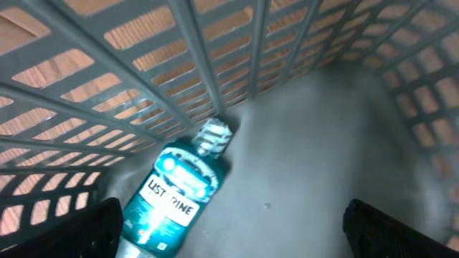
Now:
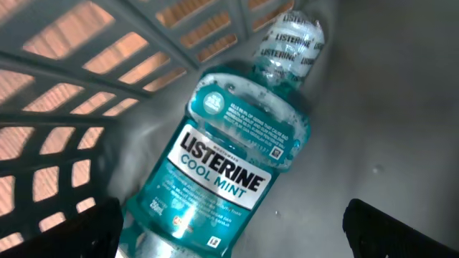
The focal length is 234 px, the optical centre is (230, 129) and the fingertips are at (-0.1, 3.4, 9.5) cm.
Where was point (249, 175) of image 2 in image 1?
[185, 205]
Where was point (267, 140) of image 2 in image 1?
[196, 186]
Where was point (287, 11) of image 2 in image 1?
[212, 117]
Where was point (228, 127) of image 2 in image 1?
[175, 177]
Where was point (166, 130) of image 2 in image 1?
[139, 176]
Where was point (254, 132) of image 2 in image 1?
[189, 181]
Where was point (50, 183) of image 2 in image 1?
[64, 205]
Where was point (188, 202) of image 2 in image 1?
[149, 220]
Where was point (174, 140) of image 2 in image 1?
[144, 183]
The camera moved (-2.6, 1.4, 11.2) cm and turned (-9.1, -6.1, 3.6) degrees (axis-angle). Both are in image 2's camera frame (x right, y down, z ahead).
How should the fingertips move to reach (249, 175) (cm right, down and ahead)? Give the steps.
In image 1: (185, 205)
Lens distortion: small
Corrected for the turn = (185, 205) rotated by (9.1, 6.1, -3.6) degrees = (215, 167)
Shift in x = 215 − 249 = -34 px
Pixels from centre = 215 − 230 = -15 px
Depth = (focal length × move right − pixels from centre × move ahead) / shift = (234 × (-2.6) − (-15) × 11.2) / (-34) = (-608.4 − (-168)) / (-34) = -440.4 / (-34) = 13.0 cm
Right of the camera = (x − centre x) × depth / focal length = (249 − 230) × 13.0 / 234 = 1.1 cm
Down from the camera = (y − centre y) × depth / focal length = (175 − 129) × 13.0 / 234 = 2.6 cm
From the fingertips = (right, down, depth) − fingertips = (1.1, 2.6, 13.0) − (-0.1, 3.4, 9.5) = (1.2, -0.8, 3.5) cm
Between the fingers? no
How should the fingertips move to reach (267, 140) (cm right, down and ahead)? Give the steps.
In image 1: (196, 186)
Lens distortion: small
Corrected for the turn = (196, 186) rotated by (9.1, 6.1, -3.6) degrees = (224, 149)
Shift in x = 224 − 267 = -43 px
Pixels from centre = 224 − 230 = -6 px
Depth = (focal length × move right − pixels from centre × move ahead) / shift = (234 × (-2.6) − (-6) × 11.2) / (-43) = (-608.4 − (-67.2)) / (-43) = -541.2 / (-43) = 12.6 cm
Right of the camera = (x − centre x) × depth / focal length = (267 − 230) × 12.6 / 234 = 2.0 cm
Down from the camera = (y − centre y) × depth / focal length = (140 − 129) × 12.6 / 234 = 0.6 cm
From the fingertips = (right, down, depth) − fingertips = (2.0, 0.6, 12.6) − (-0.1, 3.4, 9.5) = (2.1, -2.8, 3.1) cm
Between the fingers? no
